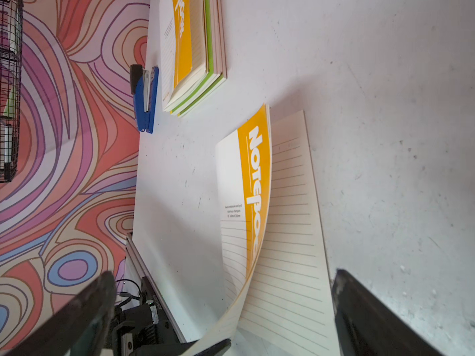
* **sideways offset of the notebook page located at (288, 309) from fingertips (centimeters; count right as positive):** +5.7
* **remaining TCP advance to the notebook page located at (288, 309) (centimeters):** 6.6
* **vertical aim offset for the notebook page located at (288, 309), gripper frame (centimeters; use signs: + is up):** -12.6
